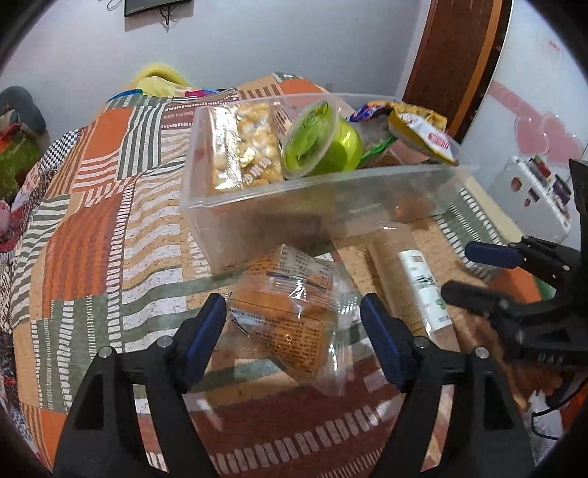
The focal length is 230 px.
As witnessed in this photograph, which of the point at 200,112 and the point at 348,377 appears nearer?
the point at 348,377

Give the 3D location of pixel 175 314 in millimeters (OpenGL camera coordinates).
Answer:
(-88, -56, -144)

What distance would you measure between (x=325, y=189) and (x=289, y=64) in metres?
1.617

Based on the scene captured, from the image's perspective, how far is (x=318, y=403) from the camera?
0.111m

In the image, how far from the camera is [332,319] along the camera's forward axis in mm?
115

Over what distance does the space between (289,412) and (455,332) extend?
135 millimetres

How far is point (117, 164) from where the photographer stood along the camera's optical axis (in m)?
0.344

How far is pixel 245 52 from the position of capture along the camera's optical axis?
1.044m

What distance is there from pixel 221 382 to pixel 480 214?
1.023 ft

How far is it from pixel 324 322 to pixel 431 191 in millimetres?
146

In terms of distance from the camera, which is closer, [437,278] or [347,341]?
[347,341]

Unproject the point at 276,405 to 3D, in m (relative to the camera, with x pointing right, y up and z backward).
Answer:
(-0.011, -0.102, -0.110)

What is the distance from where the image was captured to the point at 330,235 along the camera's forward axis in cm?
18.0

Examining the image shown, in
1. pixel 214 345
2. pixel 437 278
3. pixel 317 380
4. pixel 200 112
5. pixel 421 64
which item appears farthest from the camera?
pixel 421 64

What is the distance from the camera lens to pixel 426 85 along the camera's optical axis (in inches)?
55.31

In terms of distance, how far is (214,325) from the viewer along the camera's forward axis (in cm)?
9.2

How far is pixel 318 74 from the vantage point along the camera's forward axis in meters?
1.379

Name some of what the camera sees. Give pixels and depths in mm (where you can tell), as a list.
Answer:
- white label (415,283): 133 mm
- yellow chip bag (423,136): 145 mm
- clear-wrapped pastry pack (294,324)
- green jelly cup (319,142): 118 mm
- clear plastic bin (257,220)
- wooden door (455,61)
